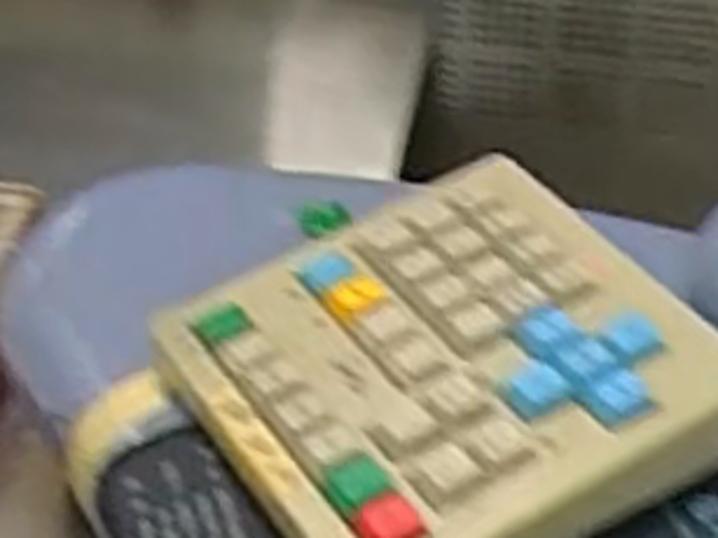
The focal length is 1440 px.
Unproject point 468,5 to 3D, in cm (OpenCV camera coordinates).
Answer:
(7.5, -17.8, 99.2)

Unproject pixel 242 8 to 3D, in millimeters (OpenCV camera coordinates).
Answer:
(-75, -169, 963)

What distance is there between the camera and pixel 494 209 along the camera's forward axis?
1.763 feet

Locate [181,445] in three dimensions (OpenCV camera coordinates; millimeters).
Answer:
(-62, 61, 503)

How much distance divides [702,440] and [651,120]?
60.9cm

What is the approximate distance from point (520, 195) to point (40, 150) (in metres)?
0.41

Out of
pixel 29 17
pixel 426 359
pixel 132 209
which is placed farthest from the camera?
pixel 29 17

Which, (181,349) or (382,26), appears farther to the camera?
(382,26)

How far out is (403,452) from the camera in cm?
45.9

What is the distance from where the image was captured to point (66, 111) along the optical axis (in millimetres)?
906

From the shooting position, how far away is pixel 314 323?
0.51 meters

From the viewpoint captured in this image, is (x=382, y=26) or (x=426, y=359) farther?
(x=382, y=26)

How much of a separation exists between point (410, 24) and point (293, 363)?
48.8cm

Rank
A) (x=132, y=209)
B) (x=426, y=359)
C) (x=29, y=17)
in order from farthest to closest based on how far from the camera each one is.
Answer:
(x=29, y=17), (x=132, y=209), (x=426, y=359)

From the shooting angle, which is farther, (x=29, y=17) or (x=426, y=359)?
(x=29, y=17)

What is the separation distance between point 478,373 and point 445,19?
56.4 cm

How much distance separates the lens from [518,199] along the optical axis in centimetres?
54.3

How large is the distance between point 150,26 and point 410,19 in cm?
17.6

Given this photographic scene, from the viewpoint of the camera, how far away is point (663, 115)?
1.03 m

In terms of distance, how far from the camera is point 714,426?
0.46m

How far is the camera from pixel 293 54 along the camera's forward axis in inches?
36.59

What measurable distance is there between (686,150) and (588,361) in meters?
0.61

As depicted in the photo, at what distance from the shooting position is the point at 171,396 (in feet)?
1.71
